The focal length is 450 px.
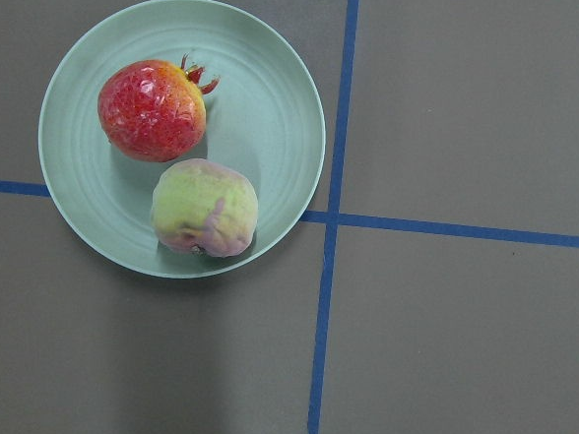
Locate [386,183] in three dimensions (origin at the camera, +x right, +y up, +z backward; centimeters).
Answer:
(8.5, 2.9, -39.8)

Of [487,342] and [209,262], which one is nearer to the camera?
[209,262]

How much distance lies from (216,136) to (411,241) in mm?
192

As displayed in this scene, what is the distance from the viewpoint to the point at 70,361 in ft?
1.243

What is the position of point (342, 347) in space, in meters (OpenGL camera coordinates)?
(0.045, -0.112, -0.390)

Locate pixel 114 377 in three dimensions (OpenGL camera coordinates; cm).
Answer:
(-14.5, -13.3, -38.0)

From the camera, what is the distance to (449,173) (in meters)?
0.401

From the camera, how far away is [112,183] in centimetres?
37.9

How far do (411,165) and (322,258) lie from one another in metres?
0.113

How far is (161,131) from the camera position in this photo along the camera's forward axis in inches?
12.84

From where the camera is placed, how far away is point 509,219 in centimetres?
40.2

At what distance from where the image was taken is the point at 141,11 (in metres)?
0.370

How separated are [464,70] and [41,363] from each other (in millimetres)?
442

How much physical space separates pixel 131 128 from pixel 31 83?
0.449 feet

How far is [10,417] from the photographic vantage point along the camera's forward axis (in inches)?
14.77

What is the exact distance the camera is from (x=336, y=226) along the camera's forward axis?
1.292 feet

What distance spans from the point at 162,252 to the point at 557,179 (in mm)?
352

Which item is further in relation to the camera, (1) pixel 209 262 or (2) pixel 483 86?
(2) pixel 483 86

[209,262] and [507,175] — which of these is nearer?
[209,262]

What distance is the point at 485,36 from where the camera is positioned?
0.408 metres

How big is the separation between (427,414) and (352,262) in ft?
0.478
